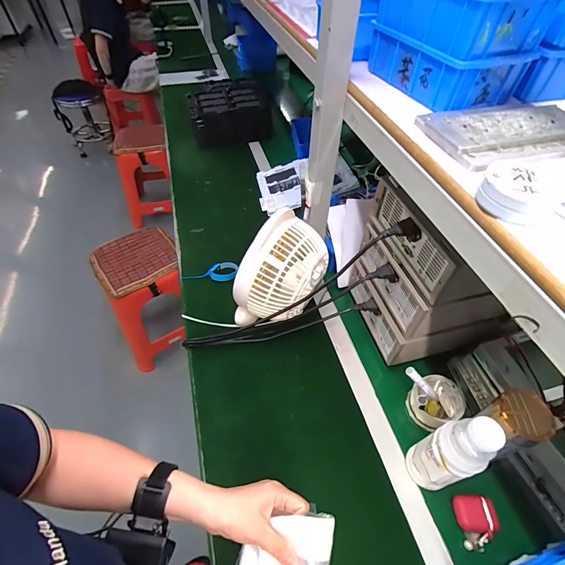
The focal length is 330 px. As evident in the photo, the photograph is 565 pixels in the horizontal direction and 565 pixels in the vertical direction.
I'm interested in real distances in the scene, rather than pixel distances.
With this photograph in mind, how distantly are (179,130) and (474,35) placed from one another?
1.042 metres

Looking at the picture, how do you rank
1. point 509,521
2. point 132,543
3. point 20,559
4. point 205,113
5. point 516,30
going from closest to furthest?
point 20,559, point 132,543, point 516,30, point 509,521, point 205,113

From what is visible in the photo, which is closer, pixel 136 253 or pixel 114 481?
pixel 114 481

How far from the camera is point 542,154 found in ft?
1.195

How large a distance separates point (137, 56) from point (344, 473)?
2.264m

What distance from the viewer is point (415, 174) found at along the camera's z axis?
1.453 feet

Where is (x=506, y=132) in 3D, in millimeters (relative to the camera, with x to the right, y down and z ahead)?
(256, -171, 379)

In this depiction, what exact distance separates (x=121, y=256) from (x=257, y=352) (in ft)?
2.703

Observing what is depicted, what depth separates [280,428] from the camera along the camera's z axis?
2.003ft

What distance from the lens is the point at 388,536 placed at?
1.652 feet

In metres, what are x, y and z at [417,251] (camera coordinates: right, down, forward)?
(0.211, -0.049, 0.520)

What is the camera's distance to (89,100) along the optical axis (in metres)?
2.123

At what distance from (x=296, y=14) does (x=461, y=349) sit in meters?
0.836

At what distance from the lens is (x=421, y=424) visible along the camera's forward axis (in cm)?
60.4

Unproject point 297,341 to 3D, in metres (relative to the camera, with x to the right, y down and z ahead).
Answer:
(0.031, 0.124, 0.698)

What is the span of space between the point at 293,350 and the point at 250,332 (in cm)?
10.3

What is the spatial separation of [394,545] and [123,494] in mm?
399

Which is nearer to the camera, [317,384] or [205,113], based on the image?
[317,384]

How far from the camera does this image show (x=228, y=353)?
682 mm

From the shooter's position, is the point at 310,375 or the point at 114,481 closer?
the point at 114,481

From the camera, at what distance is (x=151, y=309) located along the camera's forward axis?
5.412 feet

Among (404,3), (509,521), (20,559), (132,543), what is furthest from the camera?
(509,521)

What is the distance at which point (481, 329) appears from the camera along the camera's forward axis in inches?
24.93
